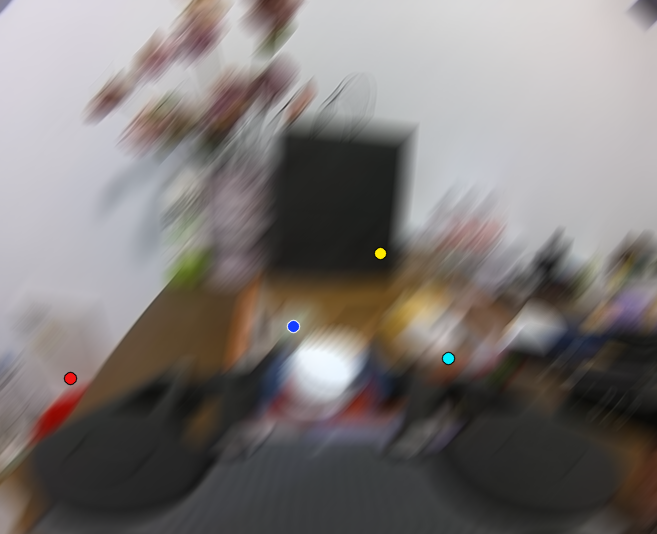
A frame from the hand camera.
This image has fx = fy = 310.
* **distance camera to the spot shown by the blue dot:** 384 millimetres.
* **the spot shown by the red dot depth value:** 792 millimetres.
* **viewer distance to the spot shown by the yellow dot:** 627 millimetres.
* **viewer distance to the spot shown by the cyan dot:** 404 millimetres.
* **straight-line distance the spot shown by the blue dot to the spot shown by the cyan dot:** 224 millimetres.
